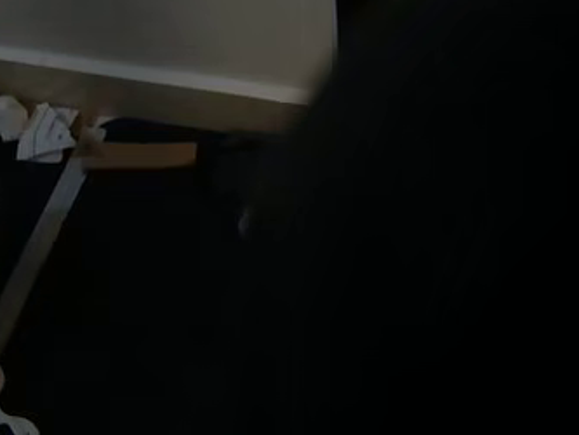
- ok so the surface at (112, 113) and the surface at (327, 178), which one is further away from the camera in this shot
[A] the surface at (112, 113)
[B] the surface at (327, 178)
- [A] the surface at (112, 113)
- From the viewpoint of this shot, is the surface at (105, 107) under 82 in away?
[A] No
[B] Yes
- [B] Yes
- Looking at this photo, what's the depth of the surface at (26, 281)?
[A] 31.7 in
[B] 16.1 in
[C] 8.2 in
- [A] 31.7 in
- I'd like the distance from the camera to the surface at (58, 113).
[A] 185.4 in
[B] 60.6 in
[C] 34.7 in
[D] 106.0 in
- [C] 34.7 in
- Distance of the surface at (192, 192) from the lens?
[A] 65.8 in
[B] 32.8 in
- [B] 32.8 in
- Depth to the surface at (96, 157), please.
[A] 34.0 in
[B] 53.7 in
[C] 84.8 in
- [A] 34.0 in
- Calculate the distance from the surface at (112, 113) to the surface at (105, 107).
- 0.5 in
